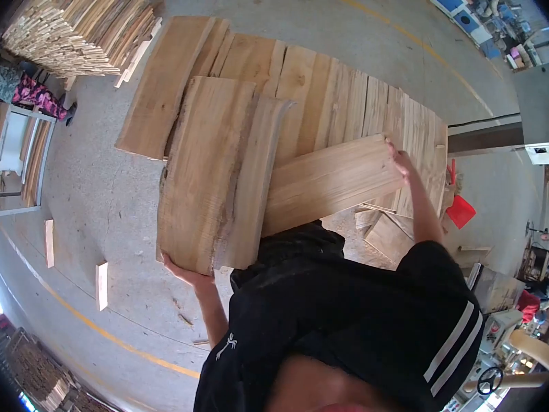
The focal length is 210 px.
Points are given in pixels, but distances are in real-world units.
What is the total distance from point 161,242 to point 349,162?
0.54 meters

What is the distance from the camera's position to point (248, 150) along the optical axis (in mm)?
522

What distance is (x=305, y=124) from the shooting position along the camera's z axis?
0.59m

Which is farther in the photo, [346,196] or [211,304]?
[346,196]

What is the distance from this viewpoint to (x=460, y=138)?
104.3 cm

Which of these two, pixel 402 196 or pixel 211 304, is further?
pixel 402 196

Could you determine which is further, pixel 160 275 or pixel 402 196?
pixel 160 275

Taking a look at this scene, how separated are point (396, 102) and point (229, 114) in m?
0.63

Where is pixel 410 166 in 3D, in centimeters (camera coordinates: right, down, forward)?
(37.0, -10.4, 48.3)

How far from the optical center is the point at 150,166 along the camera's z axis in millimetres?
1287

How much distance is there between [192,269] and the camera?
0.47 m

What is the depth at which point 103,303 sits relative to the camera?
1283mm

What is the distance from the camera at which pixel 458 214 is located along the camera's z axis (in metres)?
1.42

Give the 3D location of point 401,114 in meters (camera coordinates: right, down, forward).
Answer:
(0.485, -0.345, 0.639)

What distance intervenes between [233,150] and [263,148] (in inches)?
3.85

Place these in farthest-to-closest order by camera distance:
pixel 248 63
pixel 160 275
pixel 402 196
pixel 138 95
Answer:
pixel 160 275 > pixel 402 196 > pixel 248 63 > pixel 138 95

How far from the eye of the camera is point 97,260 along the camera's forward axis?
1.36 metres

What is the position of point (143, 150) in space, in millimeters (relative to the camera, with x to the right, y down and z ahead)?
(-334, -138, 449)

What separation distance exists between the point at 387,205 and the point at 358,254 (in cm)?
93.1

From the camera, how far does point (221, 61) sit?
52.9 cm

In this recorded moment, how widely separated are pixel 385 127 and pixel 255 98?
47.0 cm

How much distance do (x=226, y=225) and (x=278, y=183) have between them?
172 millimetres

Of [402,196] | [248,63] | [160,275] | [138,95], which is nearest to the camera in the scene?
[138,95]
